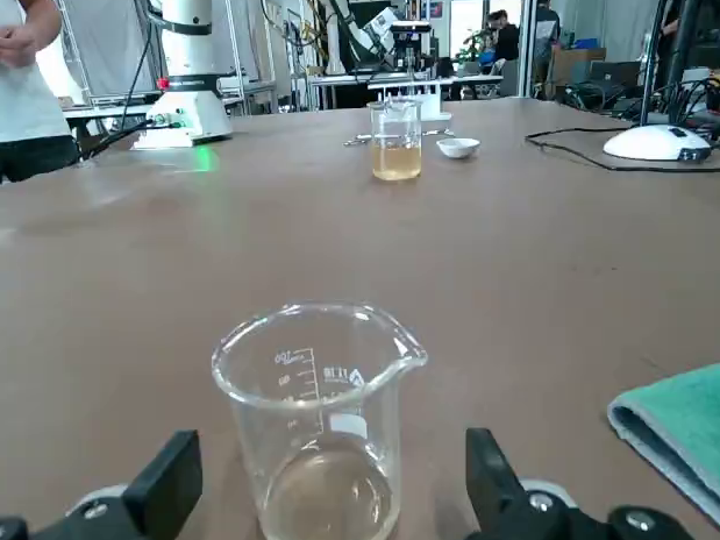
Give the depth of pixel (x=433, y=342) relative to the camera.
264 mm.
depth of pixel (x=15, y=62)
1017 mm.
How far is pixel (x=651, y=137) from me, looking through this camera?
654 mm.
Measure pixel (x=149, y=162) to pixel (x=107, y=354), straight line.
714 mm.
